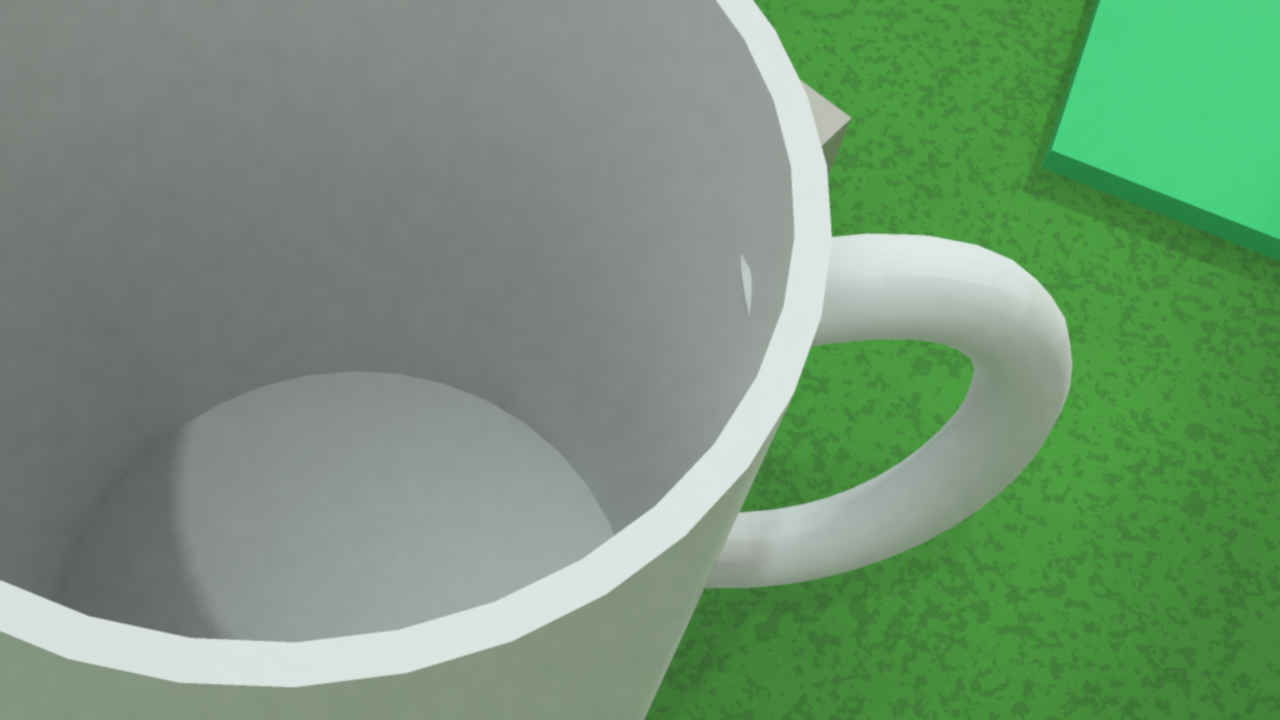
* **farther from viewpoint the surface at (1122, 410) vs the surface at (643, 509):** surface at (1122, 410)
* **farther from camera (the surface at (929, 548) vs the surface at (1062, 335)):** surface at (929, 548)
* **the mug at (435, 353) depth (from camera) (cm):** 22.4
